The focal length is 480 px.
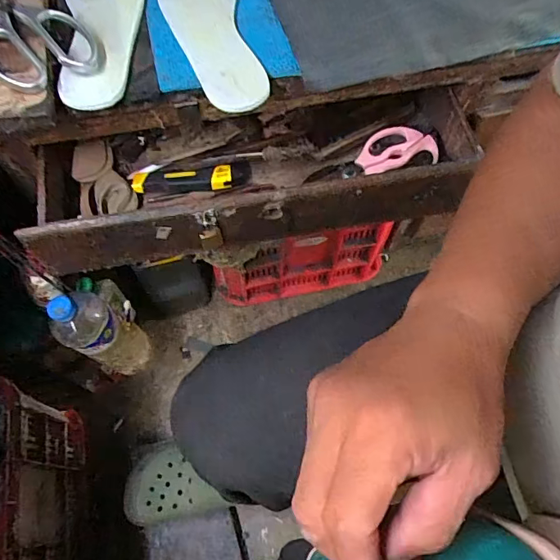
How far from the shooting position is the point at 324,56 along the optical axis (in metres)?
0.53

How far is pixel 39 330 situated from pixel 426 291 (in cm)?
53.9

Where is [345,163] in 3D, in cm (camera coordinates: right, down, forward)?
(8.6, -15.5, 63.5)

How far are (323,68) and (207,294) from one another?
543 millimetres

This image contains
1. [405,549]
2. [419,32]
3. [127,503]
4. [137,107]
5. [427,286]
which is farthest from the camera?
[127,503]

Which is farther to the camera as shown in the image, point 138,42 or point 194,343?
point 194,343

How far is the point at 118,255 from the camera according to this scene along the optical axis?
1.817 feet

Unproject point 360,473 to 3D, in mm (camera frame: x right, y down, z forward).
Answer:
(33, 80, 197)

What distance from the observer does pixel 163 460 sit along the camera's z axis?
77.4 cm

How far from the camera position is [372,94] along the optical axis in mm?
577

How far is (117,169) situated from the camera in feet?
1.96

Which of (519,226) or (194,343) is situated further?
(194,343)

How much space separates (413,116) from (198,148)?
0.30 m

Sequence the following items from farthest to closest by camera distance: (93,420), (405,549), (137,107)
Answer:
(93,420) → (137,107) → (405,549)

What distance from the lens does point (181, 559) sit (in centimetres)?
76.4

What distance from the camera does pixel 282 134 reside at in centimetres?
63.7

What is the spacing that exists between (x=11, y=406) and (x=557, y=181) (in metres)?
0.66

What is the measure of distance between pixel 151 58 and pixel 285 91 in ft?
0.48

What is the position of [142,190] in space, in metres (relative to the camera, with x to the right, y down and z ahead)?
(-0.170, -0.110, 0.589)

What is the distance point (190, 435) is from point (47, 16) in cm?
43.3

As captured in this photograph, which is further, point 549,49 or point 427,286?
point 549,49

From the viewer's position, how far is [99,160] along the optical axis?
0.60m

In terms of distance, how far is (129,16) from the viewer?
1.687 feet
